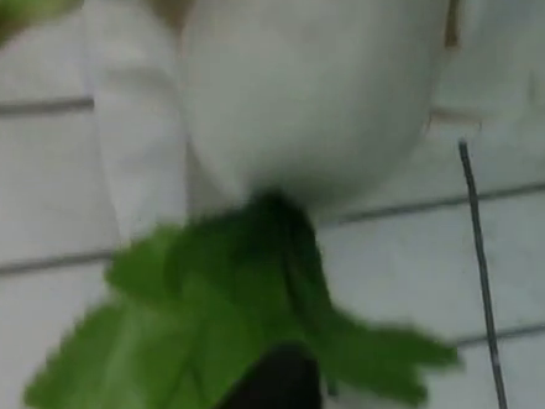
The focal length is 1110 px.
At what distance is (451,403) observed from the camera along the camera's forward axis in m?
0.318

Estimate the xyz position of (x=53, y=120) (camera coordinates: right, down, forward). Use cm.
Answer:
(-5.7, -2.3, 30.9)

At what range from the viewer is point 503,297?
12.56 inches

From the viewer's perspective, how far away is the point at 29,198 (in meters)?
0.309

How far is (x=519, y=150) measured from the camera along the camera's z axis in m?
0.317

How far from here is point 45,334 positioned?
0.309 meters

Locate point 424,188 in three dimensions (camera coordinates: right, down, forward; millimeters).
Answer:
(43, -4, 317)

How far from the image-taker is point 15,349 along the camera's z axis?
0.309 m

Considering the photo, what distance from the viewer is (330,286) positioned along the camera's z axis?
31.7 centimetres

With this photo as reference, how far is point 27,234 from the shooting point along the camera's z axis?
30.9cm

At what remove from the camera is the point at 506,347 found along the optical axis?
31.9cm
